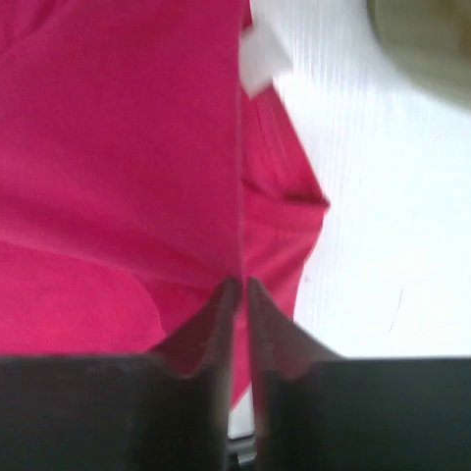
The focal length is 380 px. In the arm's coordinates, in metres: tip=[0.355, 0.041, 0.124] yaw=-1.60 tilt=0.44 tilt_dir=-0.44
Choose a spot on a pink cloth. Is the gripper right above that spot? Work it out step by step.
Pink cloth: at (105, 181)
Where the gripper would land: (214, 202)
Gap right in the image ≈ -0.060 m
Gap up in the image ≈ 0.015 m
Image right, in the arm's axes = (cos(yaw), sin(yaw)) = (cos(-1.60), sin(-1.60)) = (-0.029, -1.000)
Image up, in the arm's axes = (-sin(yaw), cos(yaw)) = (1.000, -0.029)
Move = gap right × image right + gap up × image up = -0.060 × (-0.029, -1.000) + 0.015 × (1.000, -0.029) = (0.017, 0.060) m
Goal = tip + move = (0.355, 0.041) + (0.017, 0.060) = (0.372, 0.101) m
Distance to move = √(0.017² + 0.060²) = 0.062 m
Lined up (within 0.02 m)? 0.062 ≥ 0.02, so no
